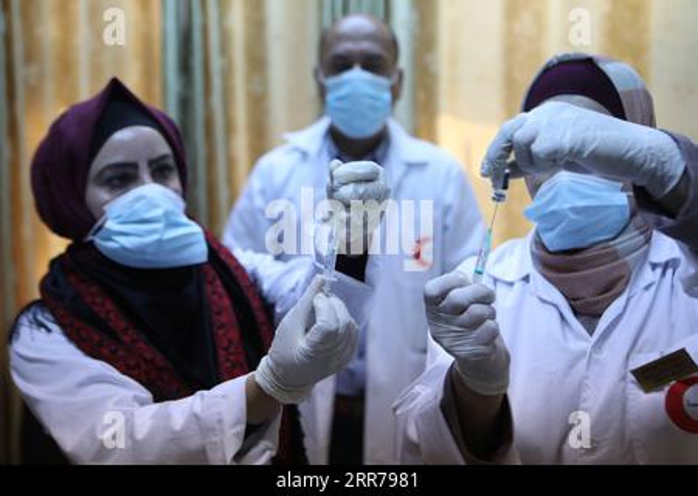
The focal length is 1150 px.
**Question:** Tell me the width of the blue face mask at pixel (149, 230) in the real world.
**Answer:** Roughly 0.5 feet.

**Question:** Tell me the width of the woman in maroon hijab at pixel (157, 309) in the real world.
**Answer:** Roughly 1.4 feet.

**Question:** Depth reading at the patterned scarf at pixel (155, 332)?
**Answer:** Around 4.9 feet.

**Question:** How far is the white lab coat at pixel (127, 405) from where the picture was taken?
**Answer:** Somewhere near 4.7 feet.

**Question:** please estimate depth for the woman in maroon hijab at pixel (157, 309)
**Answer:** 5.0 feet or so.

